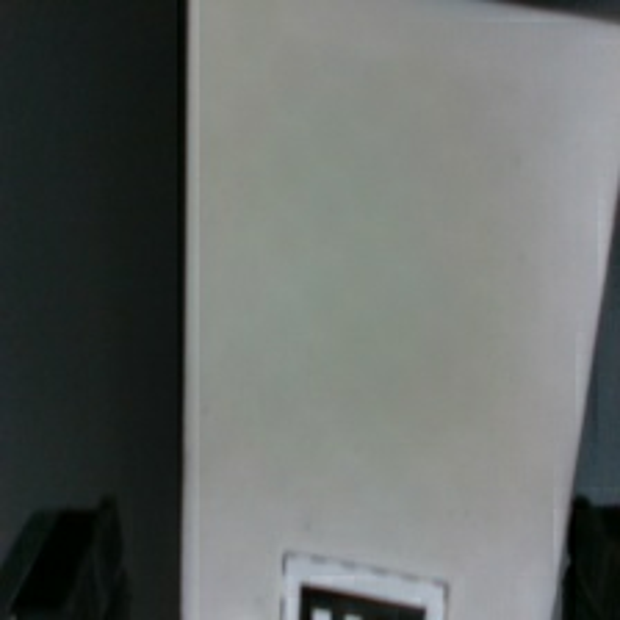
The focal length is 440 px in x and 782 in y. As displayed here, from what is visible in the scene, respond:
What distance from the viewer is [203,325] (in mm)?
64

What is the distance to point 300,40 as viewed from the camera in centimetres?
5.8

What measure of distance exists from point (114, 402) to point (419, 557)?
0.231 ft

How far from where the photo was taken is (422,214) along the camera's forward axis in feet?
0.196

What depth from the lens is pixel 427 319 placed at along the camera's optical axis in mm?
61

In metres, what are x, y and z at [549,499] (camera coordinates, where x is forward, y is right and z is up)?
(0.064, 0.034, -0.016)

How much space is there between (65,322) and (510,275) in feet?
0.298

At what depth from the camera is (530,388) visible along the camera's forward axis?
6.2 cm

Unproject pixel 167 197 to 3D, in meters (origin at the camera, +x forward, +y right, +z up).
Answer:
(0.093, -0.031, 0.013)

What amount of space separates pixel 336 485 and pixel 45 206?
7.3 cm

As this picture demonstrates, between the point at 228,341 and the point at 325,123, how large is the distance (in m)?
0.022

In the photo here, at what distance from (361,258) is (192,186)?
0.024 meters

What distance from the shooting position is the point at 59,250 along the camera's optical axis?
9.6 cm

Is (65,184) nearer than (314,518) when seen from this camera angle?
No

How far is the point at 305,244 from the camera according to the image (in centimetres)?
6.1

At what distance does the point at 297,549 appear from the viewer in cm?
6.7

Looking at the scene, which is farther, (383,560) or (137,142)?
(137,142)

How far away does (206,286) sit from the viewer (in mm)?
63

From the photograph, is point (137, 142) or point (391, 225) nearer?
point (391, 225)

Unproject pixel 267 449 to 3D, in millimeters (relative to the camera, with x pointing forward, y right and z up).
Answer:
(65, -7, -12)

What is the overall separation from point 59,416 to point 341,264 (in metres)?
0.076
